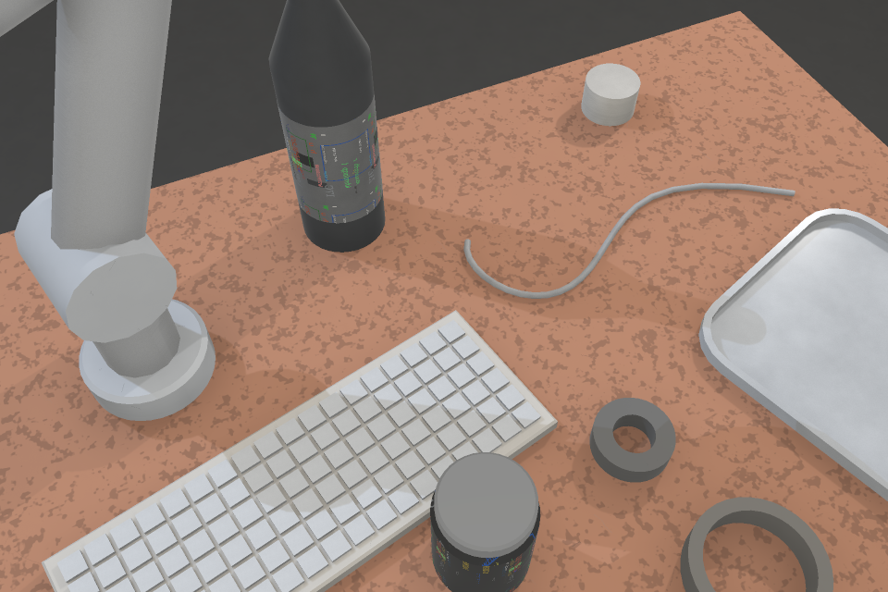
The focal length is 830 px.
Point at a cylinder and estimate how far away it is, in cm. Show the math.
Location: (610, 94)
Endpoints: (605, 125), (615, 64)
Span in the image = √((615 − 605)² + (125 − 64)²) = 62 px
Real span ≈ 6.4 cm
Depth = focal length × real span / span in the image = 830 × 6.4 / 62 = 85.7 cm
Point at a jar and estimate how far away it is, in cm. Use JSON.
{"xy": [484, 524], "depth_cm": 50.0}
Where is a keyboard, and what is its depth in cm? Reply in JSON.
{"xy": [317, 478], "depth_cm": 60.6}
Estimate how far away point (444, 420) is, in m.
0.634
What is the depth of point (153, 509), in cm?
59.3
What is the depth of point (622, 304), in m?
0.718
